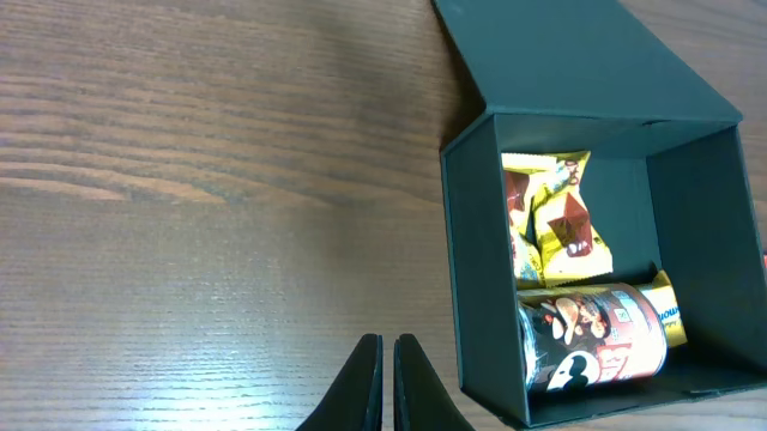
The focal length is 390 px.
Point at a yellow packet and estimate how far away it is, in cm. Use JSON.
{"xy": [577, 258], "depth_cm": 27.4}
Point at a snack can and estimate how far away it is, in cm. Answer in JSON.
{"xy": [592, 328], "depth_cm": 23.4}
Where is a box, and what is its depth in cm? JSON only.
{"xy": [587, 87], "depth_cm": 26.4}
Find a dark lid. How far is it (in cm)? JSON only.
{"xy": [566, 58], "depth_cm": 28.4}
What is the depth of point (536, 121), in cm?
24.8
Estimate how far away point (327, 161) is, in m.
0.288
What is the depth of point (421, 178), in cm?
30.3
